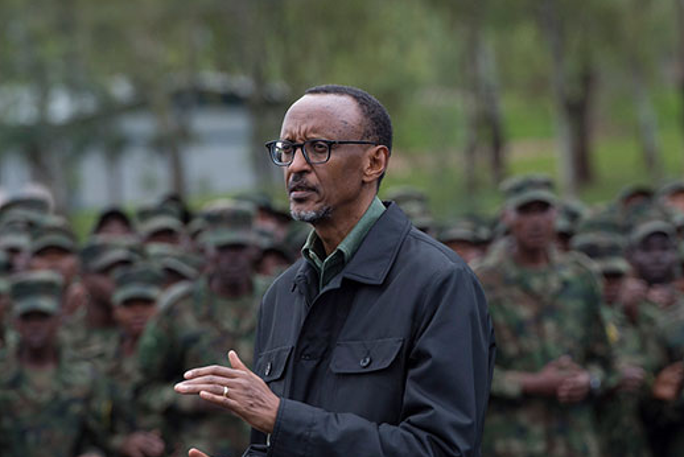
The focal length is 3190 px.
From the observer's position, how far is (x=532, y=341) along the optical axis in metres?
17.8

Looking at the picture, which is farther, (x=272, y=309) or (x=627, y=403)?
(x=627, y=403)

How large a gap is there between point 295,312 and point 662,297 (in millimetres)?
12196

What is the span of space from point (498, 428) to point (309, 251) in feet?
27.5

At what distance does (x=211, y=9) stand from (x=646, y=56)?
10.6 m

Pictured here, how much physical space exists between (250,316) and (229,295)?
0.21 m

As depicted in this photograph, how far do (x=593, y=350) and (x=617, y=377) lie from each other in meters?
0.23

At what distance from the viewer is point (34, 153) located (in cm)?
7942

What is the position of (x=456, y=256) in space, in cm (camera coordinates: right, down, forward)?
(33, 8, 933)

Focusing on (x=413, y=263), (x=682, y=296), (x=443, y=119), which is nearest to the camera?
(x=413, y=263)

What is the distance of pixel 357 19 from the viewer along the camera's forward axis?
7027cm

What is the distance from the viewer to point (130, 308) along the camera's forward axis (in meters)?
20.1

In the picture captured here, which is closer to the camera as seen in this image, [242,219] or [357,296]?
[357,296]

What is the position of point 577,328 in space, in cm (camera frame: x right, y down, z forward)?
(132, 56, 1788)

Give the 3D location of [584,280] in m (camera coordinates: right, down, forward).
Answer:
(1.37, 0.29, 18.01)

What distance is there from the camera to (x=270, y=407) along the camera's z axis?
851cm

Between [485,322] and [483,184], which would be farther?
[483,184]

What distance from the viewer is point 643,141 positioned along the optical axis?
7818 centimetres

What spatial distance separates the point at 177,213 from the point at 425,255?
19237 millimetres

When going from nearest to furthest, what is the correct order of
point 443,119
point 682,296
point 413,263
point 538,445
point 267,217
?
point 413,263 < point 538,445 < point 682,296 < point 267,217 < point 443,119

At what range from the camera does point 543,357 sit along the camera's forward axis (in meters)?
17.8

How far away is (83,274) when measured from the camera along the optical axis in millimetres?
22327

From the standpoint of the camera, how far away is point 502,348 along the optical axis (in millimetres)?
17964
